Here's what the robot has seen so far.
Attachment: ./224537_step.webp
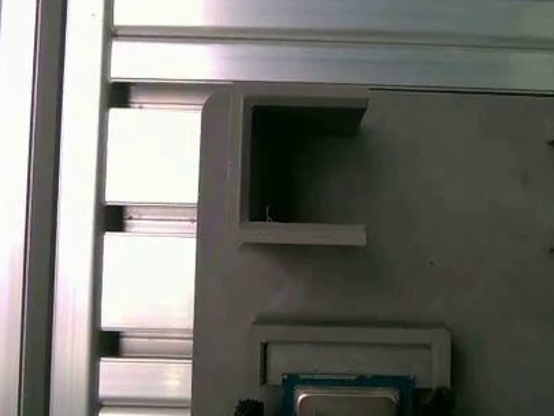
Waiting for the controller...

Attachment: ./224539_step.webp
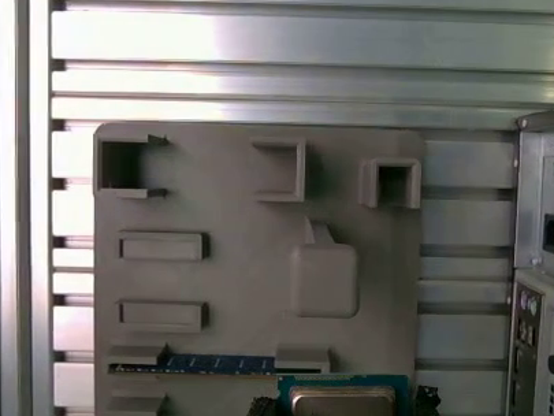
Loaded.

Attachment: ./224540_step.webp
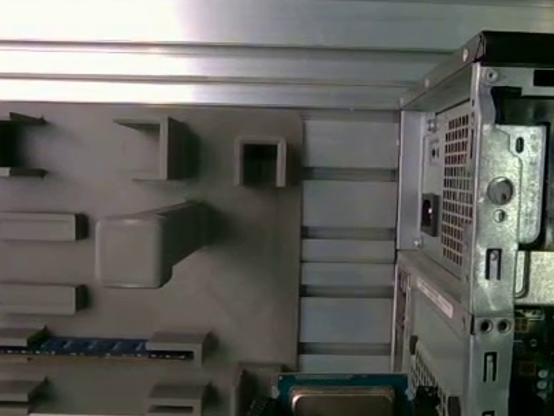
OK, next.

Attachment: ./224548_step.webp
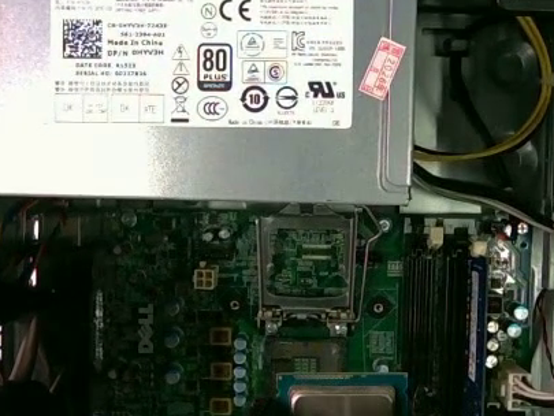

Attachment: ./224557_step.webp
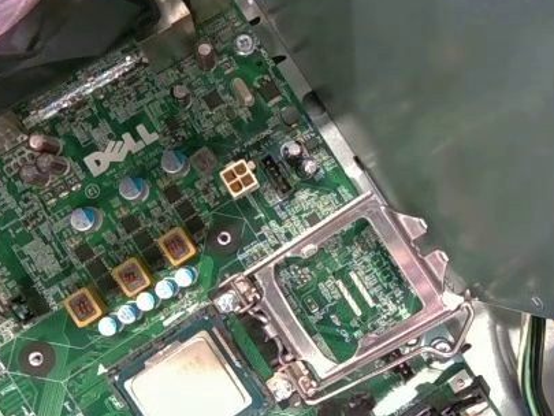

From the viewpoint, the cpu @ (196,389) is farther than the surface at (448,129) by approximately 2.4 inches.
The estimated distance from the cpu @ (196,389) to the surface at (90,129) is 3.8 inches.
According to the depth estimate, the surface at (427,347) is 7.6 inches from the camera.
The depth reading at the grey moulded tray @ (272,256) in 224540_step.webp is 14.3 inches.
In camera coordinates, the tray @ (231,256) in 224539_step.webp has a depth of 14.4 inches.
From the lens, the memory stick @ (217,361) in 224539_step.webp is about 14.3 inches away.
